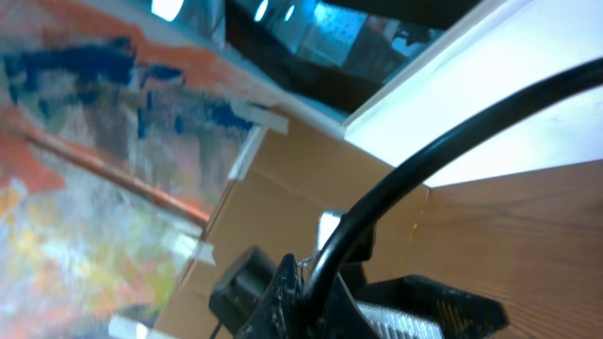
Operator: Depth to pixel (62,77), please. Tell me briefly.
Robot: From the lens, pixel (62,77) is about 90.6 centimetres away.
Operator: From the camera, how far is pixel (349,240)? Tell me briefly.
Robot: The distance from the camera to pixel (349,240) is 7.5 centimetres.
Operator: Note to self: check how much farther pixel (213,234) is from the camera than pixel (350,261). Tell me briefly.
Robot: Along the optical axis, pixel (213,234) is offset behind pixel (350,261) by 64.1 centimetres.
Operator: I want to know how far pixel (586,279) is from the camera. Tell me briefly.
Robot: In camera coordinates, pixel (586,279) has a depth of 49.4 centimetres.
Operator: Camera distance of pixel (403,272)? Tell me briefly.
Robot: The distance from the camera to pixel (403,272) is 94.9 centimetres.
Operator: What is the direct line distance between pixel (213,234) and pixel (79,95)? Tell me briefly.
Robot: A string stretched from pixel (213,234) to pixel (79,95) would measure 57.7 centimetres.
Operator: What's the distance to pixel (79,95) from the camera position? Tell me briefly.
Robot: Relative to the camera, pixel (79,95) sits at a depth of 90.3 centimetres.
